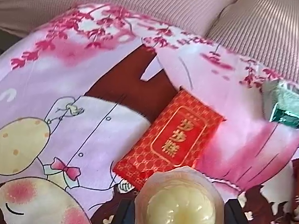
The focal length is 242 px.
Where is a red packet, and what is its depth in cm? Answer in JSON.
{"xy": [171, 137], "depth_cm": 22.0}
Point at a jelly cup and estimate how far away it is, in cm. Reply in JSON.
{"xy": [179, 214], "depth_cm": 10.0}
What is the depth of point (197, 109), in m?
0.241
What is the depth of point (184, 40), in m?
0.328
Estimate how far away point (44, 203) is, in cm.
17.3
